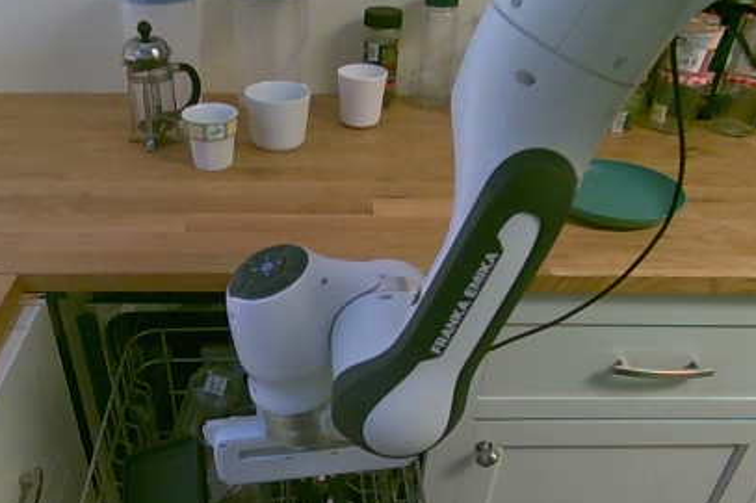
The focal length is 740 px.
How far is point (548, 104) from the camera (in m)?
0.453
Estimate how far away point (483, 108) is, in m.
0.472
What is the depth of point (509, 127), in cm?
46.0
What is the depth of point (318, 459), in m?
0.724
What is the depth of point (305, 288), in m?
0.579
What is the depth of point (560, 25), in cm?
43.4
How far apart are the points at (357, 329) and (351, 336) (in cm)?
0.7
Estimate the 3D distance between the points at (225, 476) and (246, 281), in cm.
24.3
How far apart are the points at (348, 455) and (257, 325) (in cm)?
19.9
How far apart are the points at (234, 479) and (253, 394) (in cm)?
13.3
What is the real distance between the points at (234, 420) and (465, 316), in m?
0.289
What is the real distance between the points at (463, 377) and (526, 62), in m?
0.211
